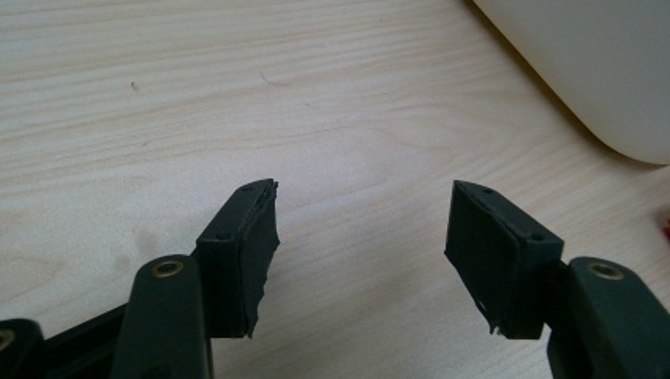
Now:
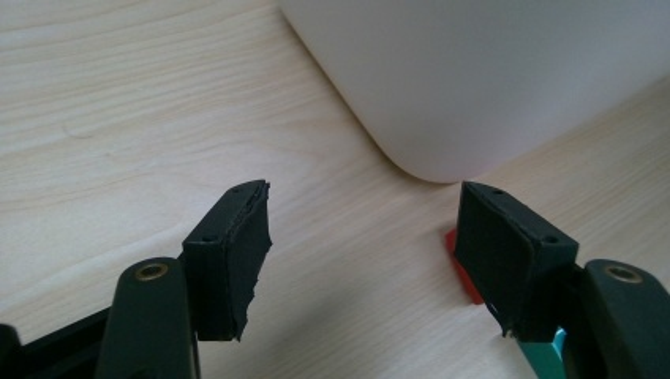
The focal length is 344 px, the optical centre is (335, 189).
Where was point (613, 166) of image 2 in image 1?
out of view
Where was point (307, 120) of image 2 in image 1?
[496, 91]
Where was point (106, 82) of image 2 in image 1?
[295, 35]
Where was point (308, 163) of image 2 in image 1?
[506, 133]
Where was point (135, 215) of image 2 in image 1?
[344, 166]
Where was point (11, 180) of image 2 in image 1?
[221, 120]
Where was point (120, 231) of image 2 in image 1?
[333, 181]
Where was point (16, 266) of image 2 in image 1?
hidden
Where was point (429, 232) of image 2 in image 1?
[642, 216]
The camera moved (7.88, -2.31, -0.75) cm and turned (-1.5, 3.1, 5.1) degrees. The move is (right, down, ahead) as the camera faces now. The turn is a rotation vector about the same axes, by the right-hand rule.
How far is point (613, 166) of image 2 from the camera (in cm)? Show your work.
In image 1: out of view, so can't triangulate
Estimated depth: about 19.1 cm
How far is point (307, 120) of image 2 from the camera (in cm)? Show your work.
In image 1: (496, 91)
Lens distortion: small
Without the rotation = (496, 91) rotated by (1.5, -3.1, -5.1) degrees = (466, 71)
Parallax in x = 466 - 307 = 159 px
Pixels from centre = 466 - 335 = 131 px
Depth = (focal length * move right - pixels from centre * move ahead) / parallax = (344 * 7.88 - 131 * (-0.75)) / 159 = (2710.72 - (-98.25)) / 159 = 2808.97 / 159 = 17.7 cm
